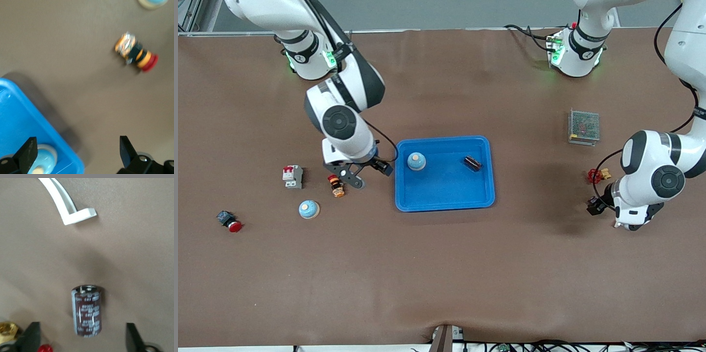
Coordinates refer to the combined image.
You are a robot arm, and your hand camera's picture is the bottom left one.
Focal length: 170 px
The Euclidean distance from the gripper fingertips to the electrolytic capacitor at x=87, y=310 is 0.02m.
